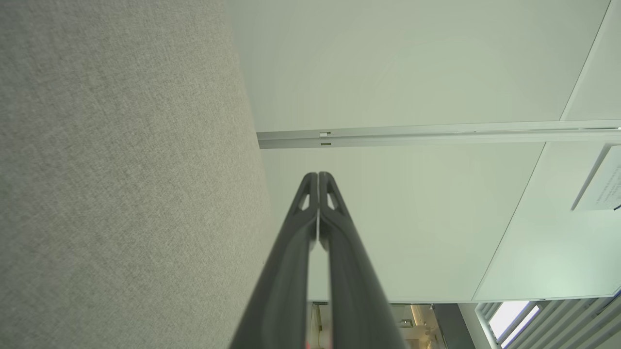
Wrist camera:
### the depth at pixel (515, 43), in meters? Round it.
It's about 0.55 m away.

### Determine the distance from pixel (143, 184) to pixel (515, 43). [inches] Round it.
Around 31 in.

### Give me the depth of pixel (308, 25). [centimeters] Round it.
Roughly 57 cm.

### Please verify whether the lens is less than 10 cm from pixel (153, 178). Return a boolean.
False

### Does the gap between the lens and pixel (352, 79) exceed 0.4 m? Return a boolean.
True

